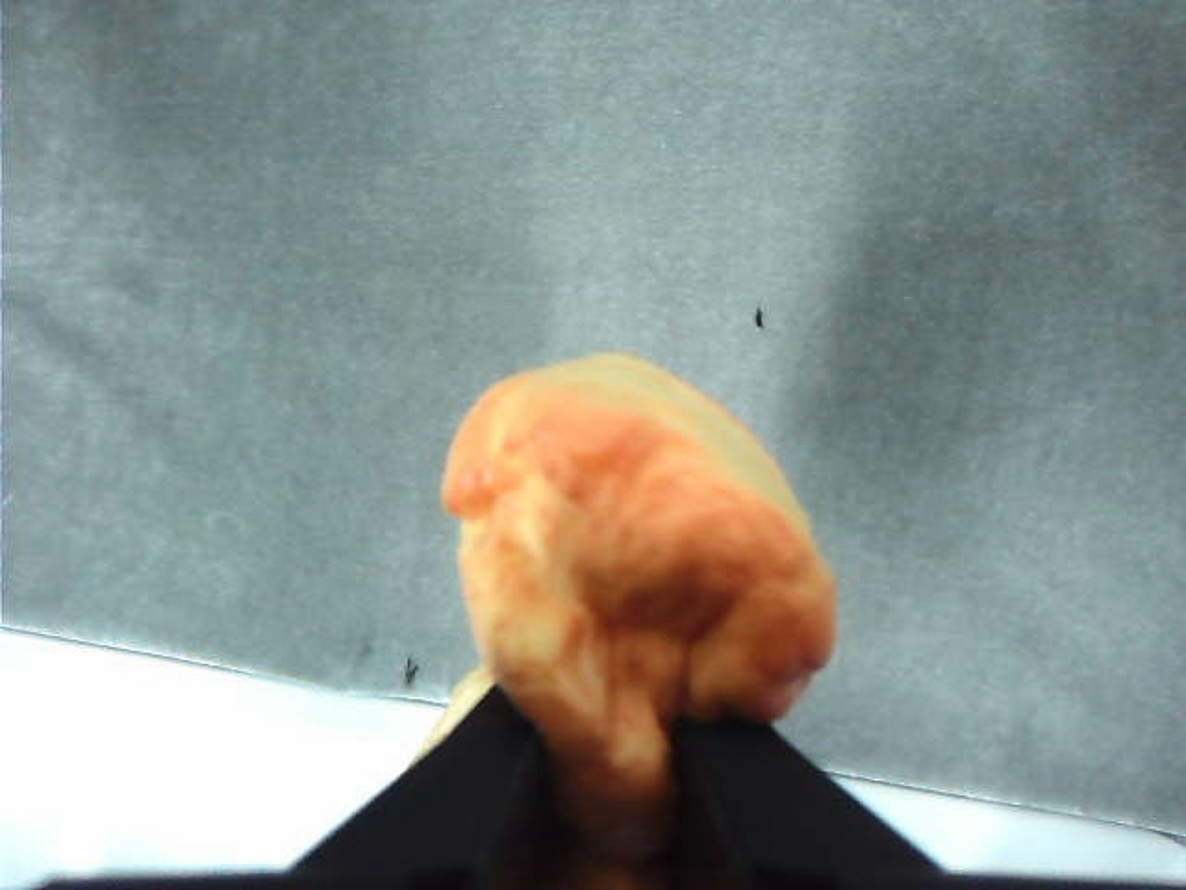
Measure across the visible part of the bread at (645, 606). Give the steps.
True span ≈ 3.8 cm
Endpoints: (491, 672), (809, 536)
Span in pixels = sqrt((809 - 491)^2 + (672 - 536)^2) = 346 px
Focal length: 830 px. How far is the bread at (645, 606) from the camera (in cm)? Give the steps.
Depth = focal length * true span / span in pixels = 830 * 3.8 / 346 = 9.1 cm
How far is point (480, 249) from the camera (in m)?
0.271
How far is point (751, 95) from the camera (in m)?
0.244
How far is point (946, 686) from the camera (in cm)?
23.2
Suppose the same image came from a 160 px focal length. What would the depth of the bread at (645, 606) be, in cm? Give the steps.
Depth = focal length * true span / span in pixels = 160 * 3.8 / 346 = 1.8 cm
